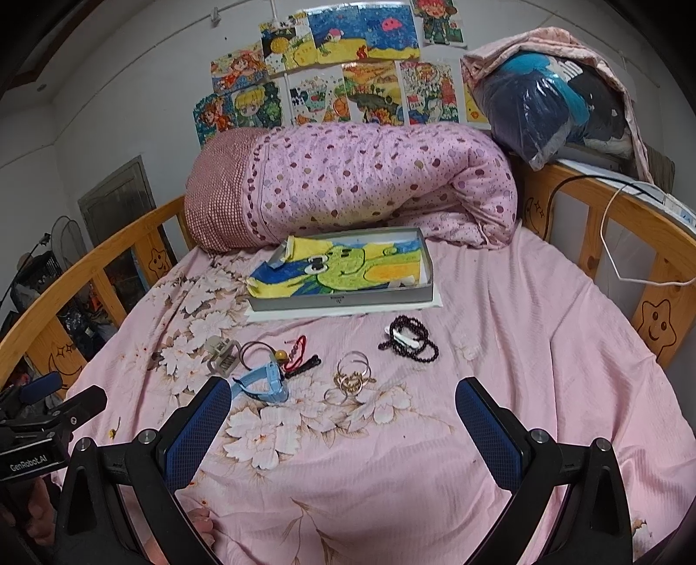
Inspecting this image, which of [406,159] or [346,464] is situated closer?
[346,464]

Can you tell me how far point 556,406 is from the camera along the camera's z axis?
0.226 meters

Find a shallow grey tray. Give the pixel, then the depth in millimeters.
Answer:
(344, 300), 466 millimeters

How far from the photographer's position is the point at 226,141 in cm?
71.7

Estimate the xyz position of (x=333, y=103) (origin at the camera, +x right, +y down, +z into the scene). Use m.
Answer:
(-0.047, -0.960, 1.026)

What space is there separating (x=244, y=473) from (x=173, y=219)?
1.650 metres

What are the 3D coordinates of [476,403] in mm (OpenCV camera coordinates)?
(50, 38, 87)

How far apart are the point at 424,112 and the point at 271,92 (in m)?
0.759

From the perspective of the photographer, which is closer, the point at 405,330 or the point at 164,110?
the point at 405,330

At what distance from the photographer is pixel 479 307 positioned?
0.401m

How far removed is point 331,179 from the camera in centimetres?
58.9

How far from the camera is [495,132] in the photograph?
0.497 m

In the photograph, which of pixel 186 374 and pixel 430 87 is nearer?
pixel 186 374

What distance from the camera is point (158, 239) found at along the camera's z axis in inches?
26.99

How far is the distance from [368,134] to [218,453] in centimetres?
77.4

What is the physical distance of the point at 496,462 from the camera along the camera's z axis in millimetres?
67

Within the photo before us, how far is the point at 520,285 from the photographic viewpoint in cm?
40.8

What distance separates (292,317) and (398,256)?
10.75 inches
